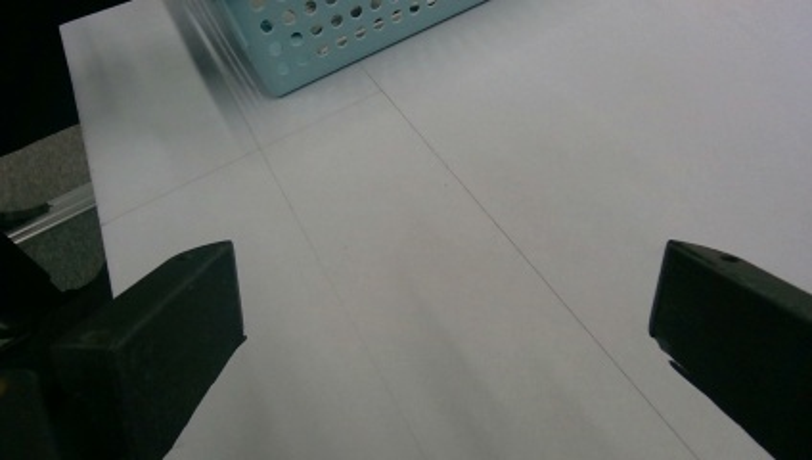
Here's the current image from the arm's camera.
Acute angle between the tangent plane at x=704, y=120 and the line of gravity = 90 degrees
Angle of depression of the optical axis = 59 degrees
